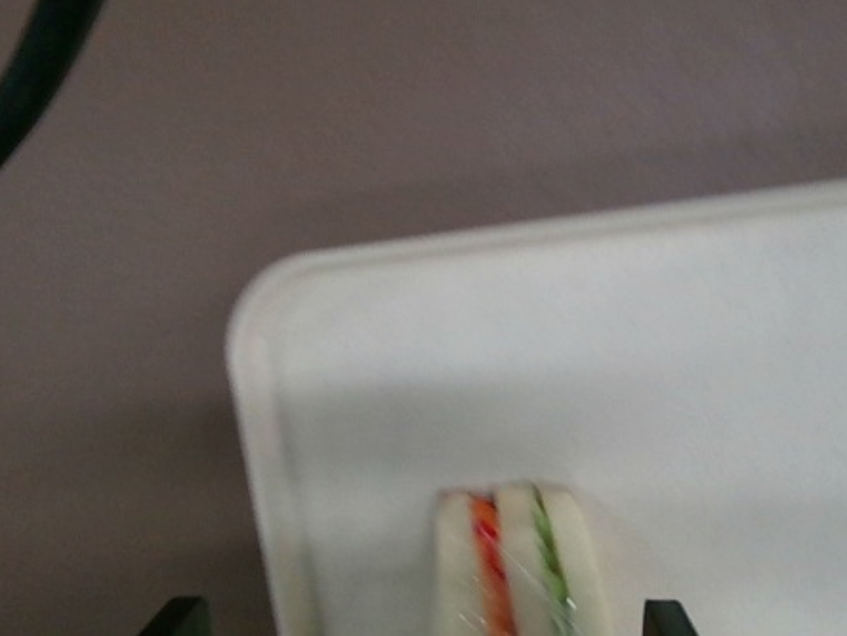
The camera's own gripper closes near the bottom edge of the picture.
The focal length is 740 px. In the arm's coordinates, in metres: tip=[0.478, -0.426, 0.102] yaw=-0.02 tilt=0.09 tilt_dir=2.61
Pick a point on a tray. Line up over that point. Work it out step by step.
Tray: at (811, 400)
Where the gripper would land: (471, 494)
Gap right in the picture ≈ 0.114 m
Gap up in the picture ≈ 0.031 m
Picture right, in the arm's axes = (cos(yaw), sin(yaw)) = (cos(-0.02), sin(-0.02)) = (1.000, -0.020)
Picture up, in the arm's axes = (-sin(yaw), cos(yaw)) = (0.020, 1.000)
Move = gap right × picture right + gap up × picture up = 0.114 × (1.000, -0.020) + 0.031 × (0.020, 1.000) = (0.115, 0.029) m
Goal = tip + move = (0.478, -0.426) + (0.115, 0.029) = (0.593, -0.397) m
Length of the move = √(0.115² + 0.029²) = 0.119 m
Already lined up (within 0.02 m)? 0.119 ≥ 0.02, so no
